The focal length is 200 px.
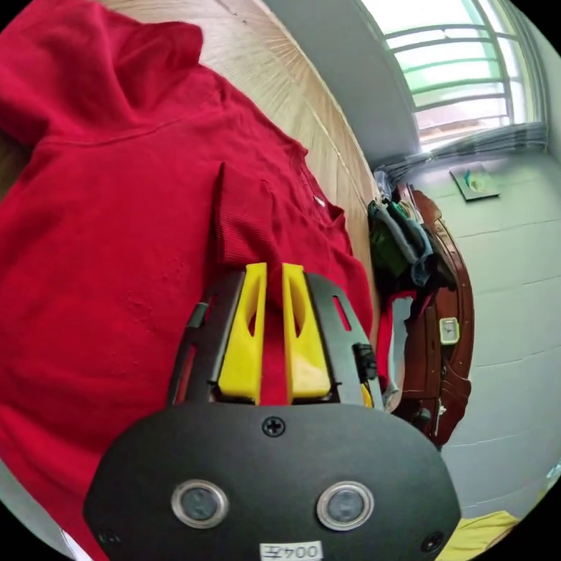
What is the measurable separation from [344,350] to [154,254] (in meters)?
0.139

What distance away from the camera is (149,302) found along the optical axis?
4.93 inches

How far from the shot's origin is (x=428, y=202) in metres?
1.653

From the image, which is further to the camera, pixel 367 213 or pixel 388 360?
pixel 367 213

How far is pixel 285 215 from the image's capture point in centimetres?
28.7

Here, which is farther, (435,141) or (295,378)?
(435,141)

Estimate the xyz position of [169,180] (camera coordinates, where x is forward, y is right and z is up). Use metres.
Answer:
(0.143, -0.093, 0.084)

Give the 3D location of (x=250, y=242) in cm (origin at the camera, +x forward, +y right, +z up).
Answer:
(19.4, -2.9, 3.7)

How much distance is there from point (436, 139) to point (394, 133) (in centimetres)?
66.5

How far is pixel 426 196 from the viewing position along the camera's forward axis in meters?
1.700

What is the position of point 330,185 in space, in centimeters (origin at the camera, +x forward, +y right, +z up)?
(52.3, 14.2, 26.4)

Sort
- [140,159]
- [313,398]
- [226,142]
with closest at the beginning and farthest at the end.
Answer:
[313,398], [140,159], [226,142]

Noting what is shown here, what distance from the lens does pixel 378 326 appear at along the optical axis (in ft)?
2.726

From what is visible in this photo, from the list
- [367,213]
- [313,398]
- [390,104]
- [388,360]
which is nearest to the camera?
[313,398]

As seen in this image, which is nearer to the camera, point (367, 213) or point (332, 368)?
point (332, 368)

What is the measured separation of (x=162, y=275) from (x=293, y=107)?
542 millimetres

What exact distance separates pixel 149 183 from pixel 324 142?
0.625 meters

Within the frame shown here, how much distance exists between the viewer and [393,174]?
1.897 meters

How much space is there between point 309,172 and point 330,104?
0.906 m

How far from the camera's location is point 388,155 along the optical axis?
1821mm

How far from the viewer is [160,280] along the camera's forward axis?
13.4 centimetres

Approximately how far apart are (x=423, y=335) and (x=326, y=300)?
1.447m

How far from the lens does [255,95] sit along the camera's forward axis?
0.937 ft
